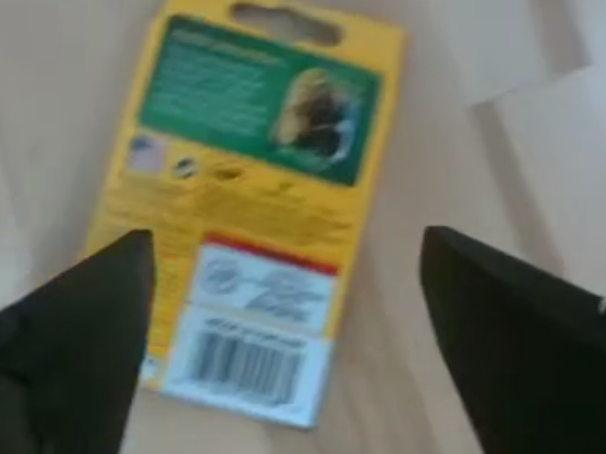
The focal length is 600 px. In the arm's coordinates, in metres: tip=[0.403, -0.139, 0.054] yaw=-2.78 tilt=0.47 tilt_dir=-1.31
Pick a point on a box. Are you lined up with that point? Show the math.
Box: at (247, 189)
Where the gripper would land: (270, 244)
Offset right in the image ≈ -0.006 m
Offset up in the image ≈ 0.014 m
Image right, in the arm's axes = (cos(yaw), sin(yaw)) = (cos(-2.78), sin(-2.78)) = (-0.935, -0.354)
Image up, in the arm's axes = (-sin(yaw), cos(yaw)) = (0.354, -0.935)
Move = offset right × image right + offset up × image up = -0.006 × (-0.935, -0.354) + 0.014 × (0.354, -0.935) = (0.011, -0.011) m
Target = tip + move = (0.403, -0.139) + (0.011, -0.011) = (0.414, -0.150) m
Length of the move = √(0.011² + (-0.011)²) = 0.016 m
Lined up (within 0.02 m)? 0.016 < 0.02, so yes
